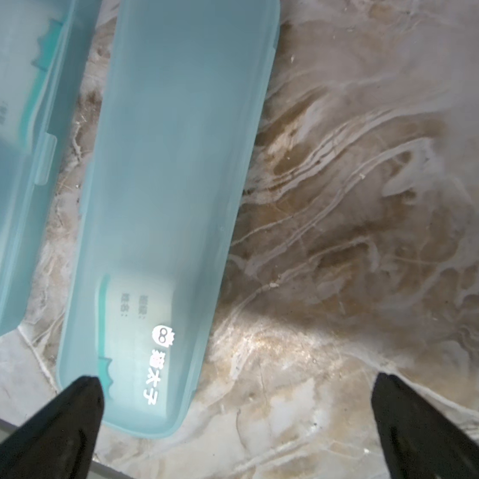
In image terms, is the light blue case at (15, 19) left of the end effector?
Yes.
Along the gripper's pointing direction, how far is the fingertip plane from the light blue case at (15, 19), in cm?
Looks like 10.4 cm.
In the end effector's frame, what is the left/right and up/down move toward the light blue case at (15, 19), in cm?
Move the gripper 11.0 cm to the left and 10.9 cm up.
